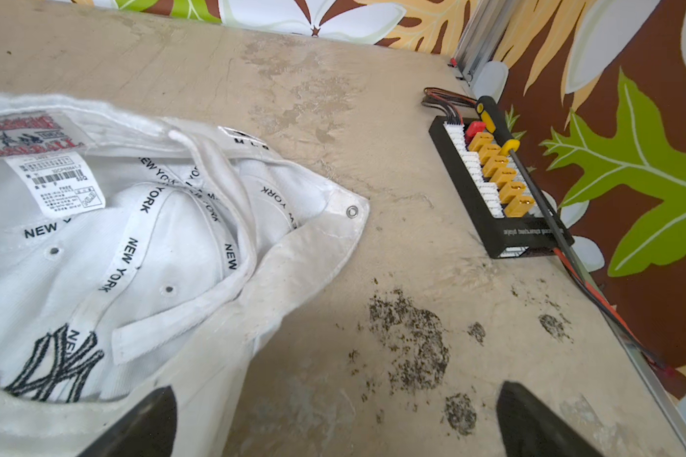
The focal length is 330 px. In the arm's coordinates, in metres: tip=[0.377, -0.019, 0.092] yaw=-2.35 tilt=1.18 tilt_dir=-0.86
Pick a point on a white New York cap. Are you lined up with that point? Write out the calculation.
White New York cap: pixel (45, 256)
Going straight down, the gripper lands at: (303, 449)
Gap right in the picture ≈ -0.140 m
Gap up in the picture ≈ 0.070 m
Picture right, in the arm's axes = (cos(yaw), sin(yaw)) = (cos(-2.35), sin(-2.35)) = (-0.703, -0.711)
Picture up, in the arm's axes = (-sin(yaw), cos(yaw)) = (0.711, -0.703)
Move = gap right × picture right + gap up × picture up = -0.140 × (-0.703, -0.711) + 0.070 × (0.711, -0.703) = (0.148, 0.050) m
New position = tip + move = (0.377, -0.019) + (0.148, 0.050) = (0.525, 0.031) m
Distance to move = √(0.148² + 0.050²) = 0.156 m
Lined up (within 0.02 m)? 0.156 ≥ 0.02, so no
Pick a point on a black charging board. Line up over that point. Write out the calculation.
Black charging board: pixel (499, 183)
Going straight down, the gripper lands at: (303, 449)
Gap right in the picture ≈ 0.147 m
Gap up in the picture ≈ 0.177 m
Picture right, in the arm's axes = (cos(yaw), sin(yaw)) = (cos(-2.35), sin(-2.35)) = (-0.703, -0.711)
Picture up, in the arm's axes = (-sin(yaw), cos(yaw)) = (0.711, -0.703)
Move = gap right × picture right + gap up × picture up = 0.147 × (-0.703, -0.711) + 0.177 × (0.711, -0.703) = (0.023, -0.229) m
New position = tip + move = (0.377, -0.019) + (0.023, -0.229) = (0.400, -0.248) m
Distance to move = √(0.023² + (-0.229)²) = 0.230 m
Lined up before moving (within 0.02 m)? 0.230 ≥ 0.02, so no
